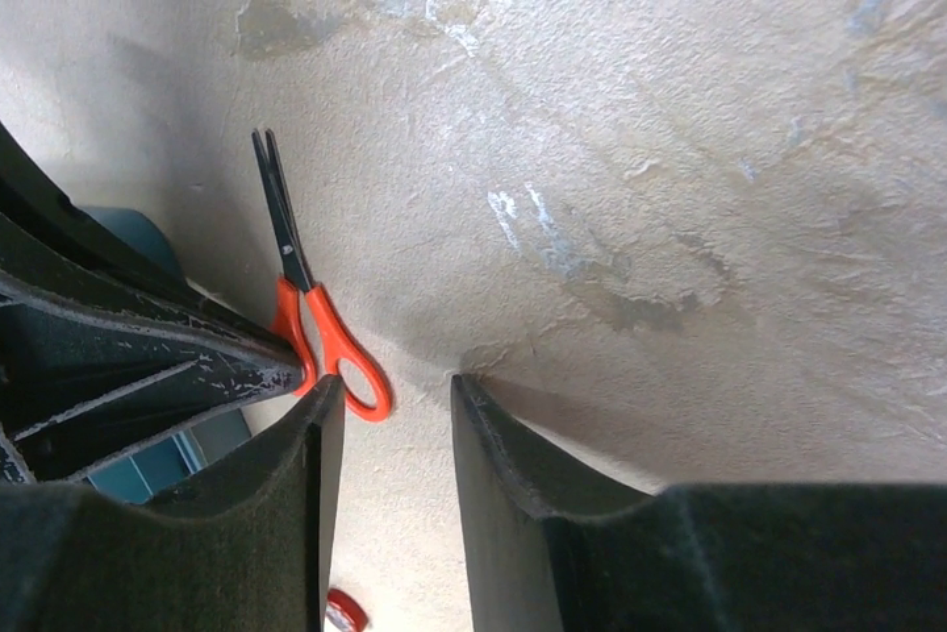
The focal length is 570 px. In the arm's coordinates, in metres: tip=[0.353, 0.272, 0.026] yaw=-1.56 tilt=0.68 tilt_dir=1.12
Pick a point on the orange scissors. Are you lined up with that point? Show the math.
Orange scissors: at (293, 283)
Where the gripper would land if lowered straight down: (421, 362)
Offset right in the picture ~ -0.045 m
Offset up in the picture ~ 0.010 m
Picture right, in the arm's axes = (cos(yaw), sin(yaw)) = (cos(-1.56), sin(-1.56)) = (0.011, -1.000)
Picture up, in the arm's axes = (-sin(yaw), cos(yaw)) = (1.000, 0.011)
Move = offset right * picture right + offset up * picture up = -0.045 * (0.011, -1.000) + 0.010 * (1.000, 0.011) = (0.010, 0.045) m
Goal = tip + move = (0.353, 0.272) + (0.010, 0.045) = (0.363, 0.317) m
Distance to move = sqrt(0.010**2 + 0.045**2) = 0.046 m
Lined up (within 0.02 m)? 0.046 >= 0.02, so no
